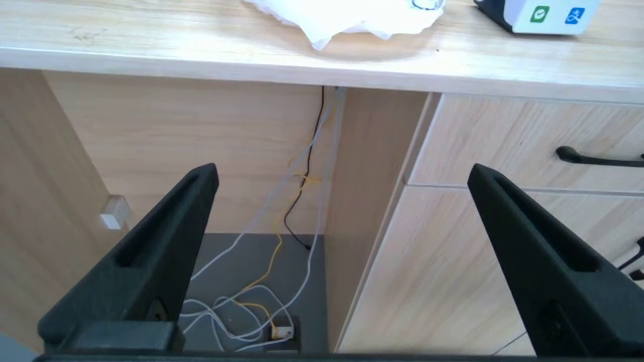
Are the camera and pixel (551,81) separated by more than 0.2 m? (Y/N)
Y
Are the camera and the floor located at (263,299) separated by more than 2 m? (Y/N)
N
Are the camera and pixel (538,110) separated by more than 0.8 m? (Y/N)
N
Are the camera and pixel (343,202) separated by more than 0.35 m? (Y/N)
Y
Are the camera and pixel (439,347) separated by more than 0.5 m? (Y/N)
Y
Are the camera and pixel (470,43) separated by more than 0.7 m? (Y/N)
N
